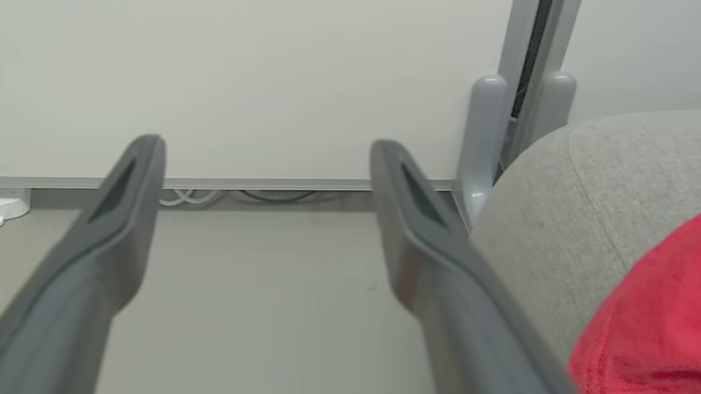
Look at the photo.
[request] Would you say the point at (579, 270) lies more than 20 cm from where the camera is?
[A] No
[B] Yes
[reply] B
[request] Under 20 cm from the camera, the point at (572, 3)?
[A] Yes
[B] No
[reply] B
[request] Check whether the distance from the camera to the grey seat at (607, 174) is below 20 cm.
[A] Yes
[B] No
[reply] B
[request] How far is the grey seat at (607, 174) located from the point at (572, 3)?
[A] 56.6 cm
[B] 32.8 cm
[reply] B
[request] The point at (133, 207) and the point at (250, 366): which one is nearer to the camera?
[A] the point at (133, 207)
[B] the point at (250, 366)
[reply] A
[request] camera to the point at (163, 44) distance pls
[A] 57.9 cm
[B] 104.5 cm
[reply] A
